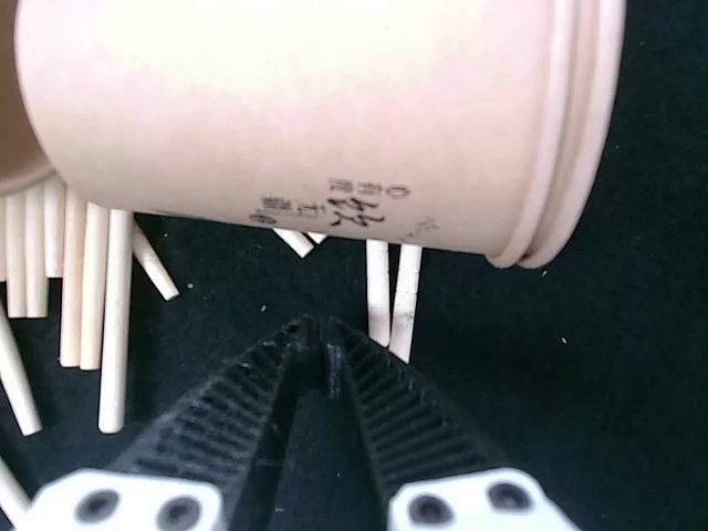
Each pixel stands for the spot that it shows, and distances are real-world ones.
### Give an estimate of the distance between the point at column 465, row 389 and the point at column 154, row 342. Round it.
3 inches

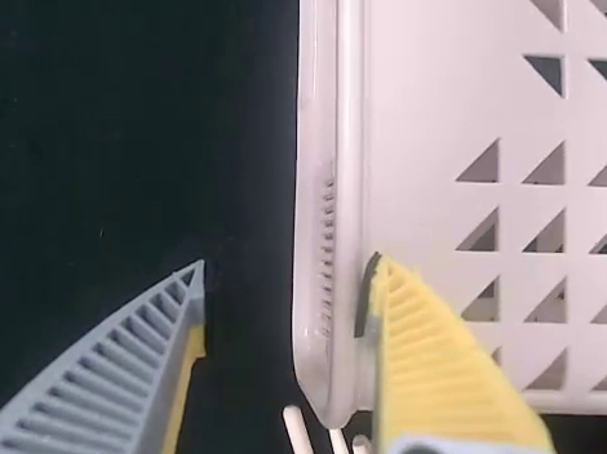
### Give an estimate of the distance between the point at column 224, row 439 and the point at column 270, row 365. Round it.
1 inch

